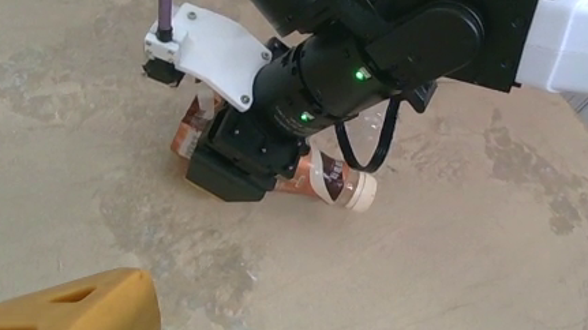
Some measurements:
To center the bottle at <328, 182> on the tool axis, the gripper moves 3.6 centimetres left and 17.6 centimetres down.
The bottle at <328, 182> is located 33.0 centimetres from the end effector's fingertips.
